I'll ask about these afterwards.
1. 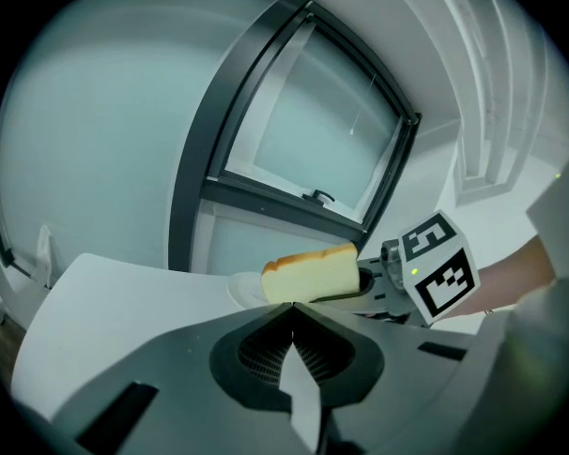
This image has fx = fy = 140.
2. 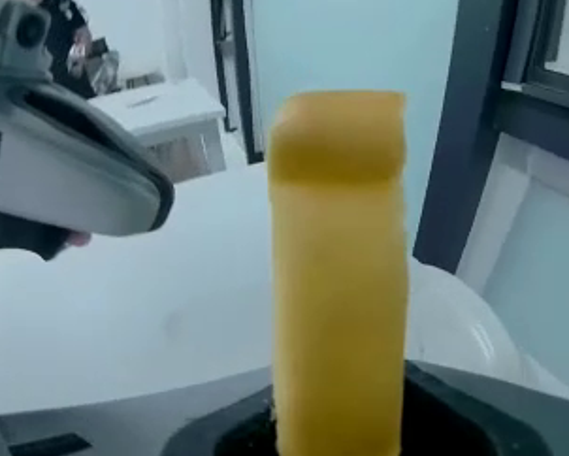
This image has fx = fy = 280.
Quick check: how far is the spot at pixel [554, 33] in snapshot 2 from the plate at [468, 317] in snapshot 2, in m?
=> The 3D distance between the spot at pixel [554, 33] in snapshot 2 and the plate at [468, 317] in snapshot 2 comes to 0.406 m.
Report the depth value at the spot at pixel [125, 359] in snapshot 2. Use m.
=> Measured from the camera, the spot at pixel [125, 359] in snapshot 2 is 0.218 m away.
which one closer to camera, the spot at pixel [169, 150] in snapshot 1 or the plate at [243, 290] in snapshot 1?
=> From the camera's viewpoint, the closer of the spot at pixel [169, 150] in snapshot 1 and the plate at [243, 290] in snapshot 1 is the plate at [243, 290] in snapshot 1.
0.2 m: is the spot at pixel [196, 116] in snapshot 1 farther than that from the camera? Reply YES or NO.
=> YES
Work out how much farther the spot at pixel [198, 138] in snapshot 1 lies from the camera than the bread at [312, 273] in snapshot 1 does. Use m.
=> The difference in camera distance, the spot at pixel [198, 138] in snapshot 1 minus the bread at [312, 273] in snapshot 1, is 0.150 m.
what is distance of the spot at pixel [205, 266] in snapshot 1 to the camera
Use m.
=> The range from the camera to the spot at pixel [205, 266] in snapshot 1 is 0.584 m.
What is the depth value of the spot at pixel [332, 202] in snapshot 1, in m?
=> From the lens, the spot at pixel [332, 202] in snapshot 1 is about 0.667 m away.
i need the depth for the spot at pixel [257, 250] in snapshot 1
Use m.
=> The estimated depth of the spot at pixel [257, 250] in snapshot 1 from the camera is 0.650 m.
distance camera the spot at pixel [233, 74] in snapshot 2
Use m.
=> Seen from the camera, the spot at pixel [233, 74] in snapshot 2 lies at a depth of 2.240 m.
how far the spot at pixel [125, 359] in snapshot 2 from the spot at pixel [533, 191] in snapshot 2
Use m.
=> The spot at pixel [125, 359] in snapshot 2 and the spot at pixel [533, 191] in snapshot 2 are 0.575 m apart.
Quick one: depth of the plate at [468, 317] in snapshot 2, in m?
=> From where the picture was taken, the plate at [468, 317] in snapshot 2 is about 0.194 m away.
